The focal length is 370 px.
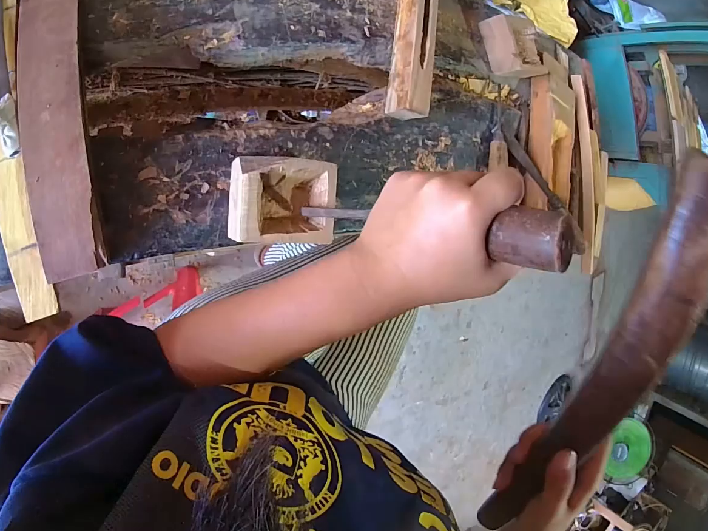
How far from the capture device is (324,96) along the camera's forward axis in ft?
2.063

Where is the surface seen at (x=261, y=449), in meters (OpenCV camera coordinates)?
(-0.048, 0.099, 0.178)

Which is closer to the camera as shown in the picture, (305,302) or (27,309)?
(305,302)

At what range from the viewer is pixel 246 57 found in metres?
0.377

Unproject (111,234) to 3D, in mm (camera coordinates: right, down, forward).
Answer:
(-246, -38, 324)

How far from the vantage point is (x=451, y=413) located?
1677mm

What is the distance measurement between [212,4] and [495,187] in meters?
0.373

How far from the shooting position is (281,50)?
385 mm

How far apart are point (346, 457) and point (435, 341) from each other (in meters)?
1.338

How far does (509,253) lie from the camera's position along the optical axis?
193 millimetres

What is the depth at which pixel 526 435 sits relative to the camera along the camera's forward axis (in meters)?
0.249

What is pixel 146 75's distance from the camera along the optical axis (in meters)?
0.663

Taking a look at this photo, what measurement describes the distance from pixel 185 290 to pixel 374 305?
2.437 feet

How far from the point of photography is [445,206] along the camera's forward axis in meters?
0.194

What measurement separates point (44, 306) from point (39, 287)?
0.021 meters

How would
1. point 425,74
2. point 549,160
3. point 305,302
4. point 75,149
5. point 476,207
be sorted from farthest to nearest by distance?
point 549,160, point 425,74, point 75,149, point 305,302, point 476,207

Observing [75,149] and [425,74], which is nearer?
[75,149]

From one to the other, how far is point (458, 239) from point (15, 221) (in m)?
0.398

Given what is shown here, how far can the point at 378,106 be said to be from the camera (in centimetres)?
46.4

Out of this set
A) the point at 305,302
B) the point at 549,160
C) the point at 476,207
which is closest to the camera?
the point at 476,207

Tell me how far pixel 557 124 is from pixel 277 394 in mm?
636

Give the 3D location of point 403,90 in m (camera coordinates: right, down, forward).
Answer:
(0.065, -0.214, 0.419)
